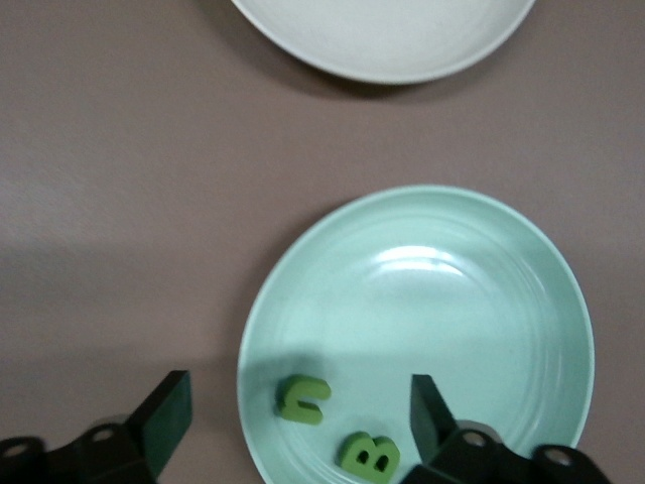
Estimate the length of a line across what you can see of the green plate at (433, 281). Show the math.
True size ≈ 19.0 cm
Edges: (239, 367), (582, 297)
Size in the image = sqrt((582 - 239)^2 + (367 - 297)^2) = 350 px
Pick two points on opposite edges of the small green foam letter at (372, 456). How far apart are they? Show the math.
True size ≈ 3.3 cm
Edges: (343, 443), (396, 467)
Size in the image = sqrt((396 - 343)^2 + (467 - 443)^2) = 58 px
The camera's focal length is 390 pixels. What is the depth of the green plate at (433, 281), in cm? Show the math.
Depth = focal length * true size / size in the image = 390 * 19.0 / 350 = 21.2 cm
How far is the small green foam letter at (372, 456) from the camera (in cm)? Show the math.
Depth = focal length * true size / size in the image = 390 * 3.3 / 58 = 22.2 cm
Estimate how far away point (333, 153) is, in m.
0.222
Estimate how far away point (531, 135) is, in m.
0.241
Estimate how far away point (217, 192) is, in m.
0.212
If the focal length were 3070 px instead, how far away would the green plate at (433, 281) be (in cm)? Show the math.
Depth = focal length * true size / size in the image = 3070 * 19.0 / 350 = 166.7 cm
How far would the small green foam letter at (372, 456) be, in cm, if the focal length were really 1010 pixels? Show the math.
Depth = focal length * true size / size in the image = 1010 * 3.3 / 58 = 57.5 cm
